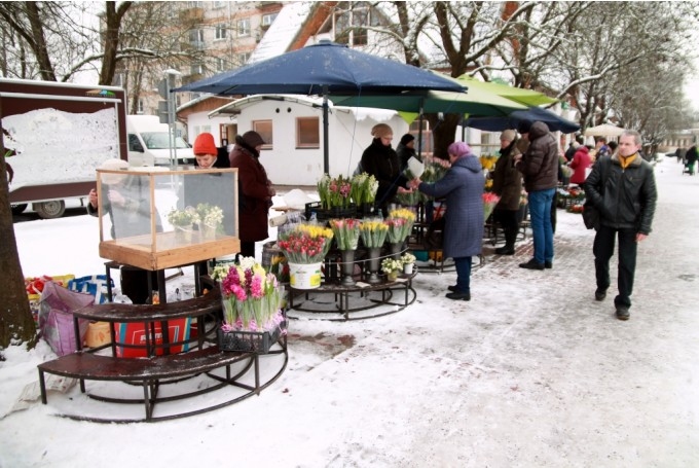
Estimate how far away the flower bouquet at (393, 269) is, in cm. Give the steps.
Opposite edges: (392, 258), (392, 281)
True size ≈ 23.8 cm
Size in the image = 281 − 258 = 23 px
Focal length ≈ 530 px
Distance from the camera = focal length × true size / size in the image = 530 × 23.8 / 23 = 548.4 cm
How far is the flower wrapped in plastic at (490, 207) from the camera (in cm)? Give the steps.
Opposite edges: (498, 196), (484, 220)
True size ≈ 39.3 cm
Size in the image = √((498 − 484)² + (220 − 196)²) = 28 px
Distance from the camera = focal length × true size / size in the image = 530 × 39.3 / 28 = 743.9 cm
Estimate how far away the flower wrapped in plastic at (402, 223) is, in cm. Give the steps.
Opposite edges: (400, 207), (400, 243)
True size ≈ 36.5 cm
Size in the image = 243 − 207 = 36 px
Distance from the camera = focal length × true size / size in the image = 530 × 36.5 / 36 = 537.4 cm
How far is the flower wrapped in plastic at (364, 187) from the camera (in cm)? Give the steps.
Opposite edges: (364, 172), (364, 204)
True size ≈ 33.8 cm
Size in the image = 204 − 172 = 32 px
Distance from the camera = focal length × true size / size in the image = 530 × 33.8 / 32 = 559.8 cm
